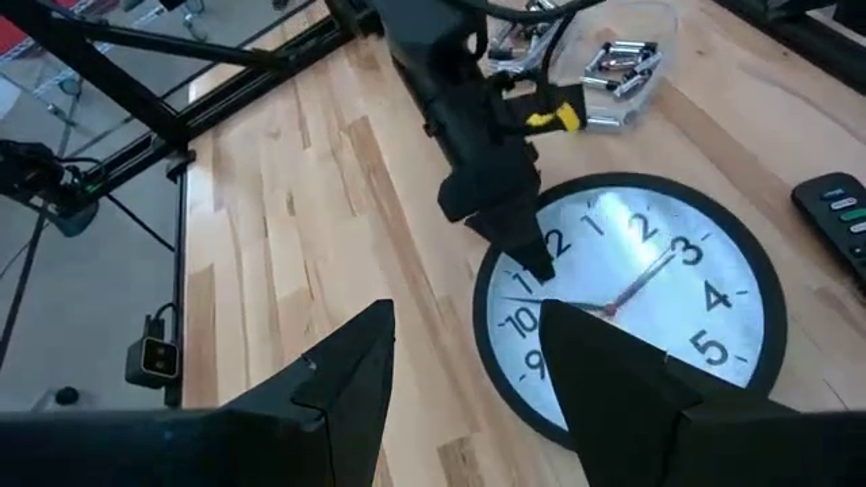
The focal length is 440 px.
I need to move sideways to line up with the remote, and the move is 28.4 centimetres to the right.
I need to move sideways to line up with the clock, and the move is 15.1 centimetres to the right.
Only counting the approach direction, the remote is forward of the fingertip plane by 21.7 centimetres.
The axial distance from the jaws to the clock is 18.3 centimetres.
